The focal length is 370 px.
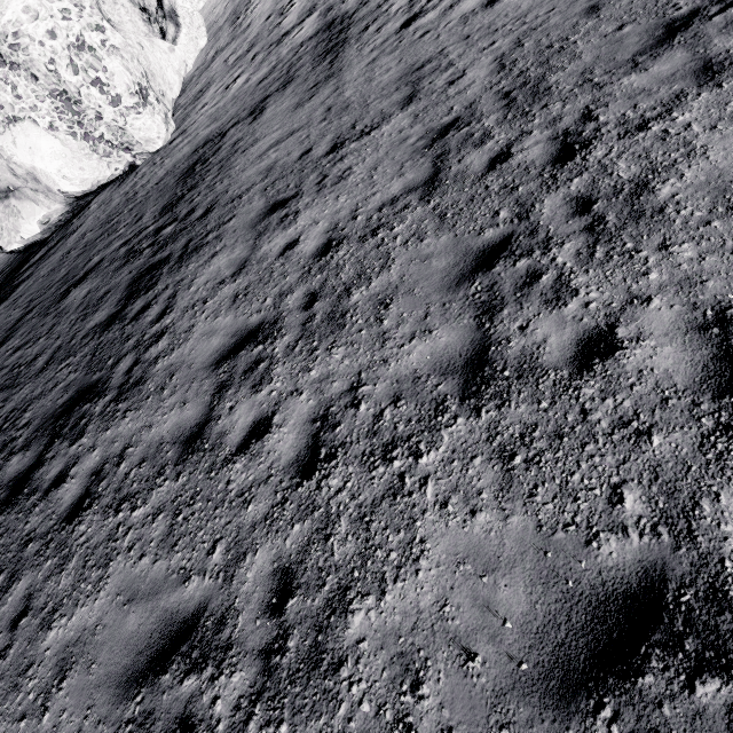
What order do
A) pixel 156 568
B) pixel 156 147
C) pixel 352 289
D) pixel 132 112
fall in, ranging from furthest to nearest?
pixel 156 147 > pixel 132 112 > pixel 352 289 > pixel 156 568

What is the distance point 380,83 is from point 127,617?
42.5 ft

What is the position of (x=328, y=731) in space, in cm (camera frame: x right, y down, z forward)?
(-30, 285, 286)

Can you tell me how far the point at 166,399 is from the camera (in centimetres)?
624

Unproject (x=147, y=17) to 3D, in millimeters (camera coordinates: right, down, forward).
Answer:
(-17429, -27714, 29125)

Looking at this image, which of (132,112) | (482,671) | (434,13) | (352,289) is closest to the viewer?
(482,671)

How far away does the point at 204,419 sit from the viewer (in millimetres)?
5539

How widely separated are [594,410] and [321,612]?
10.2ft

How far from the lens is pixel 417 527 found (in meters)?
3.43

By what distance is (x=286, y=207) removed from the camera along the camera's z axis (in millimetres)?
8492

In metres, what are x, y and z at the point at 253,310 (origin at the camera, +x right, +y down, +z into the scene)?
(-2.05, -1.01, 6.65)

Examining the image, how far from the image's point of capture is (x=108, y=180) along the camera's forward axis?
1816 cm

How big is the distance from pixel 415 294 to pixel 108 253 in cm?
1247

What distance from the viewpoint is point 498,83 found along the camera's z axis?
7.69 meters

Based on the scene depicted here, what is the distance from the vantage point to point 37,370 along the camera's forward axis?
949 cm

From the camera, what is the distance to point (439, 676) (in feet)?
9.10

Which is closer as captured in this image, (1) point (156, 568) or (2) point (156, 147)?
(1) point (156, 568)

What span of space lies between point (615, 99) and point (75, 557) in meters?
10.6

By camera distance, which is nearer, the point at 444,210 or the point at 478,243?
the point at 478,243

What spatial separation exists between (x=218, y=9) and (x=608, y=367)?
122 ft

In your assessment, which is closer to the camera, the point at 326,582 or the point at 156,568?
the point at 326,582

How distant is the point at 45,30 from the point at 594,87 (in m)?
19.3

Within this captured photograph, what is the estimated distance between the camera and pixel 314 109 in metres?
11.5
